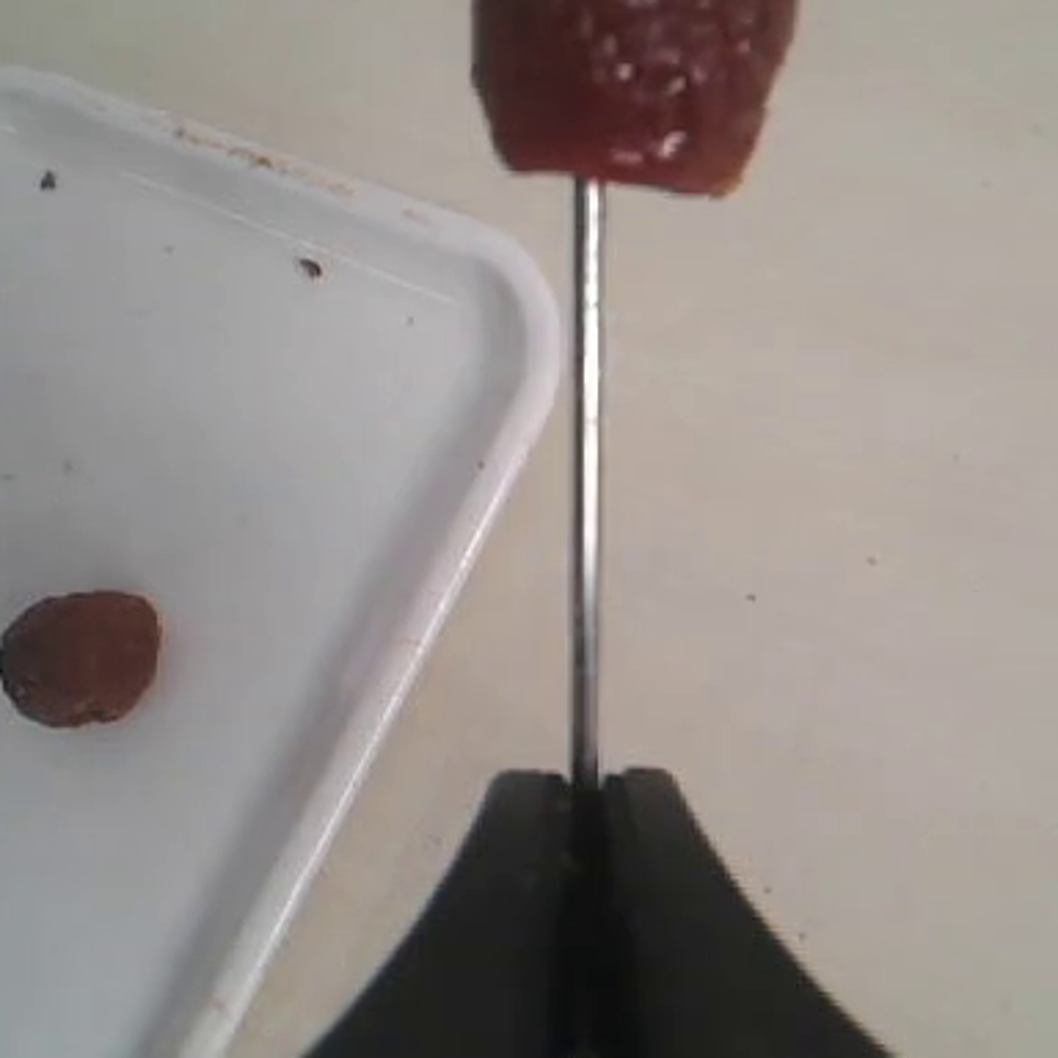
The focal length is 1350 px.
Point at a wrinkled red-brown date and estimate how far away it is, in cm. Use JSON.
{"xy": [635, 12], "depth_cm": 9.4}
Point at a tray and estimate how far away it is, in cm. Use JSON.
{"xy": [108, 343], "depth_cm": 29.4}
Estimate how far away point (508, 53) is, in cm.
9.8
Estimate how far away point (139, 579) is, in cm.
27.2
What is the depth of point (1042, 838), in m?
0.201
